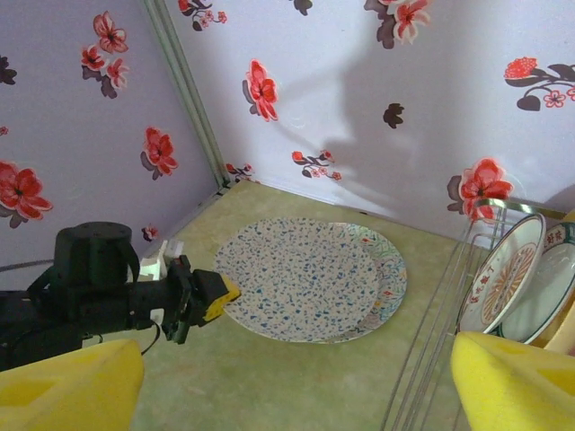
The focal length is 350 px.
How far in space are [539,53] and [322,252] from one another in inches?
15.09

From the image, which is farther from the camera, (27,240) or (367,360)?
(27,240)

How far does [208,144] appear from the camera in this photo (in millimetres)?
852

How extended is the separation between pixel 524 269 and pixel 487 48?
0.860ft

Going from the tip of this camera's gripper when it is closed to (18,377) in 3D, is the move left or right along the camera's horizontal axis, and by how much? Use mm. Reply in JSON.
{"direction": "left", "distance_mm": 58}

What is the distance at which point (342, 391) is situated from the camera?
45.7cm

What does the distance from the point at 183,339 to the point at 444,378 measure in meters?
0.34

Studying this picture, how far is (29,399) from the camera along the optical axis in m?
0.07

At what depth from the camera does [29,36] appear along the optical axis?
1.791 ft

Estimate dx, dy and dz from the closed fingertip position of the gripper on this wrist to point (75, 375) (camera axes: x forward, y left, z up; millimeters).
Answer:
(-22, 46, 4)

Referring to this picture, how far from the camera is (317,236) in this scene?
0.61 meters

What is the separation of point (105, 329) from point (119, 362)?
0.33 m

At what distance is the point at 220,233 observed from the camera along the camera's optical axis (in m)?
0.74

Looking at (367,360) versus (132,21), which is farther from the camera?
(132,21)

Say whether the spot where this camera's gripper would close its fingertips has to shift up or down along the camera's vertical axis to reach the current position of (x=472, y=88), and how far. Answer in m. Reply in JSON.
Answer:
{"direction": "up", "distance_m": 0.201}

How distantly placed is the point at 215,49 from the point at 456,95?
45.2cm

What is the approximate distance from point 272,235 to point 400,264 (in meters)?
0.22

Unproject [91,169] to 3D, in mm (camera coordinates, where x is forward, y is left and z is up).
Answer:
(673, 385, 91)

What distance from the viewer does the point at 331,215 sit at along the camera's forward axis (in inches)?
28.32

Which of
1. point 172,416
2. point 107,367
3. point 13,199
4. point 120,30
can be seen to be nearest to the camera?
point 107,367

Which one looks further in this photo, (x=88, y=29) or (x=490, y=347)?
(x=88, y=29)

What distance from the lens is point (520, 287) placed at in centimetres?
34.0

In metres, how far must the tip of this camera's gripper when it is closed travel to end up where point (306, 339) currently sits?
0.38

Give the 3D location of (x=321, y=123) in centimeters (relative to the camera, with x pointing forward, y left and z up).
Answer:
(63.2, -5.6, 16.7)

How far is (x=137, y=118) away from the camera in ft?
2.35

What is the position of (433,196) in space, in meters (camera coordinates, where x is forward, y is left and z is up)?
(0.583, -0.240, 0.033)

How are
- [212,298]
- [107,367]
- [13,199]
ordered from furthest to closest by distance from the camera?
[13,199] → [212,298] → [107,367]
